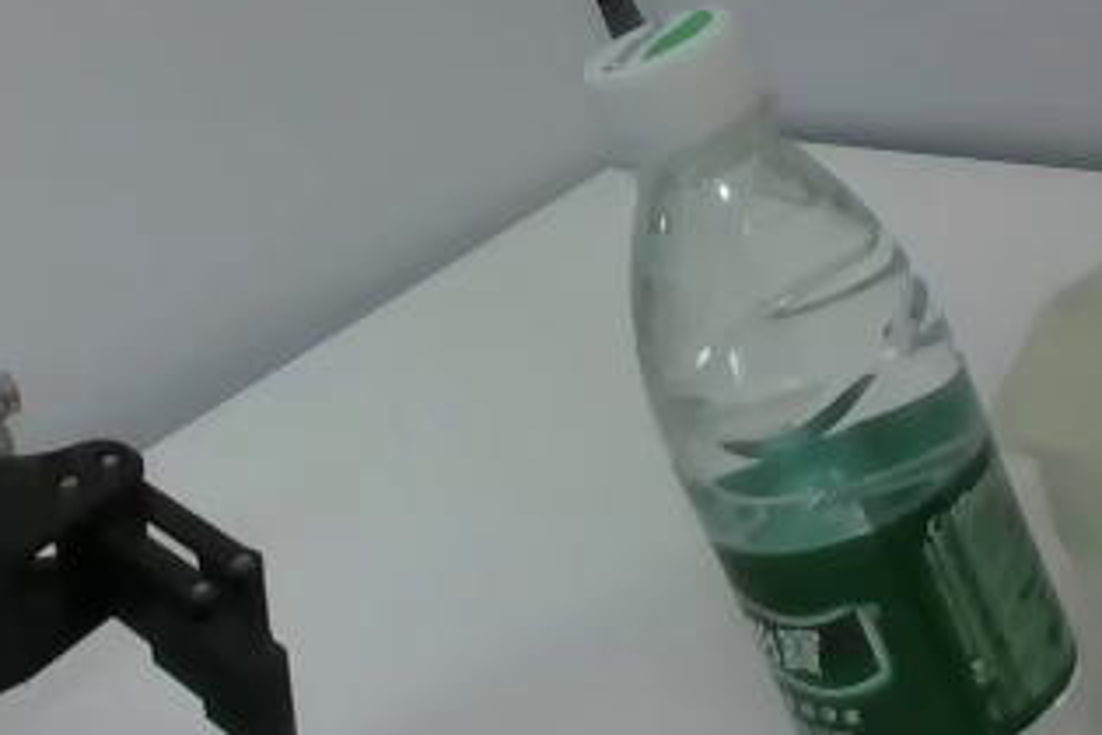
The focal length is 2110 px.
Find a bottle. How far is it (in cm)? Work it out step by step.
Location: (862, 498)
Opposite edges: (691, 501), (975, 382)
Size in pixels = sqrt((975 - 691)^2 + (501 - 382)^2) = 308 px
Physical size ≈ 5.9 cm
Depth = focal length * physical size / size in pixels = 2110 * 5.9 / 308 = 40.4 cm
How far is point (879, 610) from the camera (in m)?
0.41
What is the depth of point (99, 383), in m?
0.93
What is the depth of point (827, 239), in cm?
39.8
